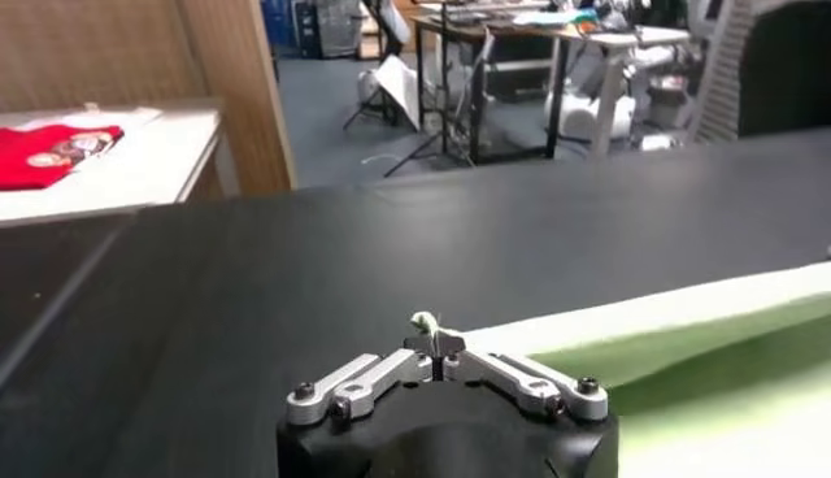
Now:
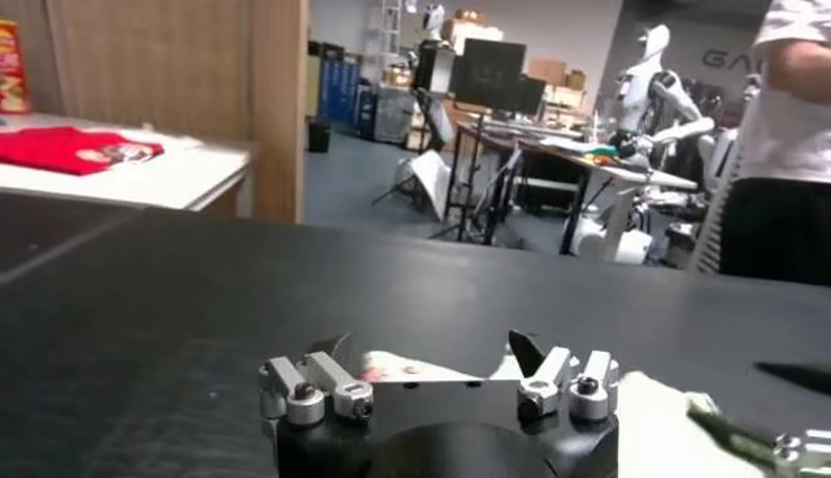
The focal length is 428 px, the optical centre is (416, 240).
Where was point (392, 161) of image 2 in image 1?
[351, 77]
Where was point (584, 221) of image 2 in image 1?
[566, 98]
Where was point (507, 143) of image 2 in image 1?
[476, 31]
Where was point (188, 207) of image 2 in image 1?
[178, 196]
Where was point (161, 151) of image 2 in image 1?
[121, 133]
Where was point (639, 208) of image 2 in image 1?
[626, 73]
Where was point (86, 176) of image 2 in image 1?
[49, 187]
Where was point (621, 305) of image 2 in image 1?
[688, 199]
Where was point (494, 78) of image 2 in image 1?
out of view
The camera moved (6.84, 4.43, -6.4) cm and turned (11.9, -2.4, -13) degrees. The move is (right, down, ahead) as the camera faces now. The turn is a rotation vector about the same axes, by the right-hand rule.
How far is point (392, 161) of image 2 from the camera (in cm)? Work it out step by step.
Same point in image 1: (351, 77)
Lens distortion: small
Corrected for the turn = (351, 77) rotated by (-11.9, 2.4, 13) degrees = (399, 165)
Disparity in x = 399 - 392 = 7 px, too small to triangulate
Depth ~ 520.0 cm
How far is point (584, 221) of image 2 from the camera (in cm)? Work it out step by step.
Same point in image 1: (566, 98)
Lens distortion: small
Corrected for the turn = (566, 98) rotated by (-11.9, 2.4, 13) degrees = (598, 227)
Disparity in x = 598 - 584 = 14 px
Pixels from centre = 598 - 416 = 182 px
Depth = (focal length * move right - pixels from centre * move ahead) / disparity = (428 * 6.84 - 182 * (-6.4)) / 14 = (2927.52 - (-1164.8)) / 14 = 4092.32 / 14 = 292.3 cm
